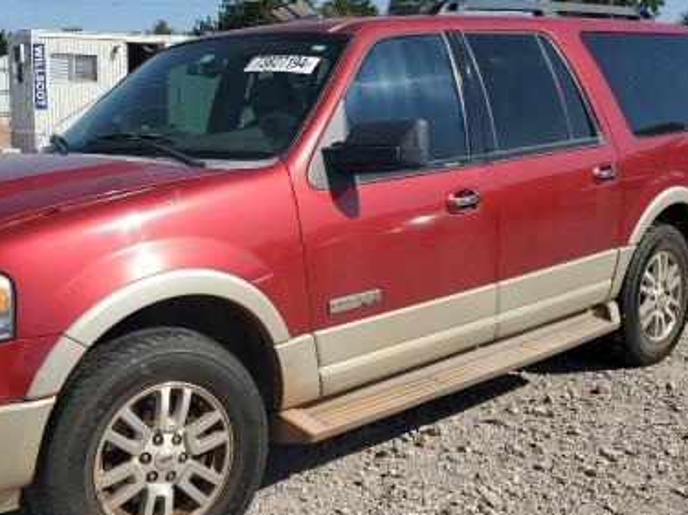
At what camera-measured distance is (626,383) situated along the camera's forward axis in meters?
5.43

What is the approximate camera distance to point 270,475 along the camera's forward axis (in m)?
4.10

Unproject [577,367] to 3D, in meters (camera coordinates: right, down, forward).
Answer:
(1.36, 0.65, 5.73)

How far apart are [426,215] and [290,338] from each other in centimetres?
84

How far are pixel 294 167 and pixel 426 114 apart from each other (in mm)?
854

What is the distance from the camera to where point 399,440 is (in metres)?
4.52

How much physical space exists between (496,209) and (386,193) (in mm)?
693

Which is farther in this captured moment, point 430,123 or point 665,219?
point 665,219

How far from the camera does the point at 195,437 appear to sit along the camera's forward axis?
322 cm

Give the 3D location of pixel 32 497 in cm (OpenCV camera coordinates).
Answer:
(-99, 77, 294)

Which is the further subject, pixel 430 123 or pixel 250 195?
pixel 430 123

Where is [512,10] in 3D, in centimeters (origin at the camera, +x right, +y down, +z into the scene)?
(88, -130, 513)

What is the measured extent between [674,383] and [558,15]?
7.03ft

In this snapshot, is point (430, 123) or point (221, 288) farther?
point (430, 123)

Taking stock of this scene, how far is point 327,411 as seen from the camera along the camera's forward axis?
3712 millimetres

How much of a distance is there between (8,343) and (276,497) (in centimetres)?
152

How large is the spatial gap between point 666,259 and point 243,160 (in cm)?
303

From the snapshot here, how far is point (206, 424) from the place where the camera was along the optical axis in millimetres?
3230

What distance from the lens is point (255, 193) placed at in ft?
11.2

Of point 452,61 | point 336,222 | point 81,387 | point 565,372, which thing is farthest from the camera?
point 565,372

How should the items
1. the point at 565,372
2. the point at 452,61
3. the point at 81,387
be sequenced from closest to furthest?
the point at 81,387 → the point at 452,61 → the point at 565,372

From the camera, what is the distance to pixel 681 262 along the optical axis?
18.8ft

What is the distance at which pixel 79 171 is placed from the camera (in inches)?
136
